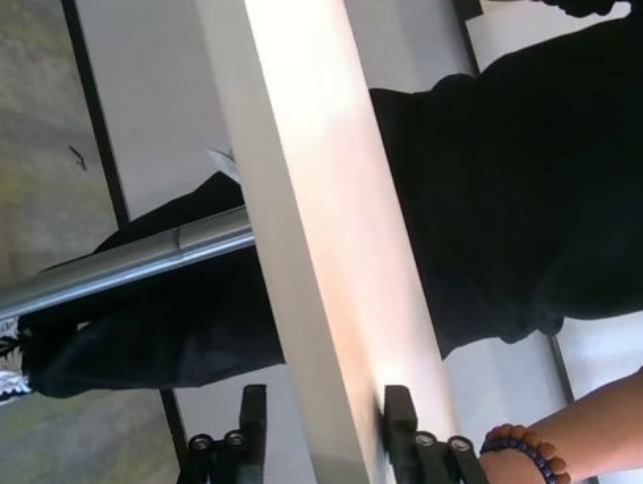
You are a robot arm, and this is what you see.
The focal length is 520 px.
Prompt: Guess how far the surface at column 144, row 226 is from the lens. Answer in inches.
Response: about 30.6 inches

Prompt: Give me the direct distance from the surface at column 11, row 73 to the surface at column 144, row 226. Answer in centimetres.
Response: about 70.1 centimetres

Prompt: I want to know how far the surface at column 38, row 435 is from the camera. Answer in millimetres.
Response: about 962 millimetres

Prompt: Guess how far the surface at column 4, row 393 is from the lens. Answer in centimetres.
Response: about 82.5 centimetres

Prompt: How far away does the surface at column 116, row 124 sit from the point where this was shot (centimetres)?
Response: about 144.6 centimetres

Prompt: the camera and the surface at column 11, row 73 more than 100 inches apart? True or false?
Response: false

